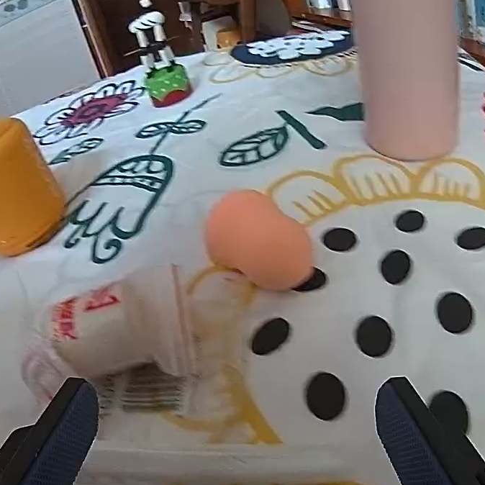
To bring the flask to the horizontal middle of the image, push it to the left.
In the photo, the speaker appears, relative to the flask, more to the left.
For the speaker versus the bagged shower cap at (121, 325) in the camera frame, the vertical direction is up.
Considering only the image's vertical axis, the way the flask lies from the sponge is up.
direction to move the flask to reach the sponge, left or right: left
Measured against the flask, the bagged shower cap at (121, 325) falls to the left in the image.
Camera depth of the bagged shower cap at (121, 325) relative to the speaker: closer.
